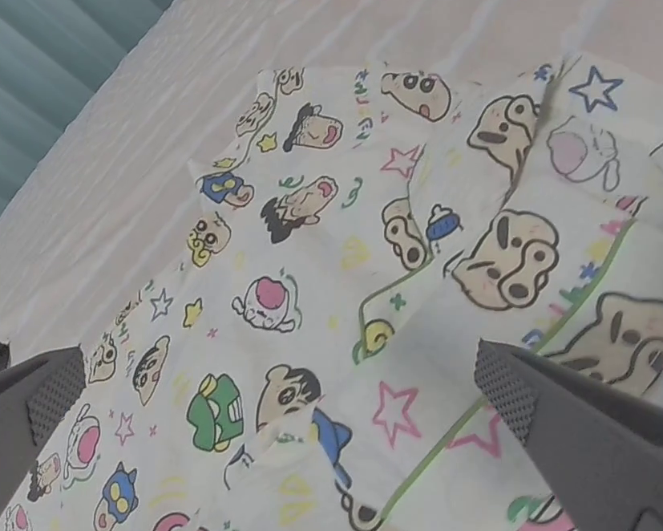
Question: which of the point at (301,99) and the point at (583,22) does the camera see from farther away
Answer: point at (301,99)

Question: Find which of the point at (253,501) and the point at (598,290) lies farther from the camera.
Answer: point at (253,501)

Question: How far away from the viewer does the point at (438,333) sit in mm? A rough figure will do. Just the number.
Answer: 174

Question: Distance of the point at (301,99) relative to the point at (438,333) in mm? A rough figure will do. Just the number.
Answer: 245

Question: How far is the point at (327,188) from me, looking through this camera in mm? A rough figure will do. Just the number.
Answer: 290

